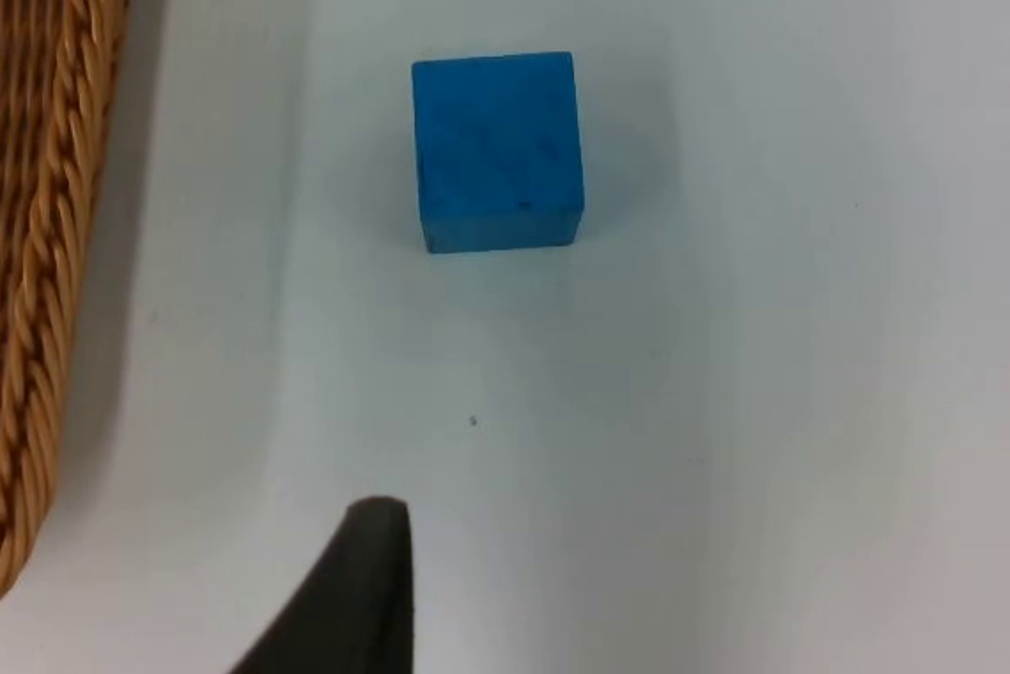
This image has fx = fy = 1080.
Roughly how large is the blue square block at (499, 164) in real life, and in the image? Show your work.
True size: about 6.2 cm
Endpoints: (492, 59), (505, 246)
Apparent size = sqrt((505 - 492)^2 + (246 - 59)^2) = 187 px
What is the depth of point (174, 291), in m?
0.366
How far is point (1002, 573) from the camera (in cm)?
33.8
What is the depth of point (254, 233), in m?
0.369
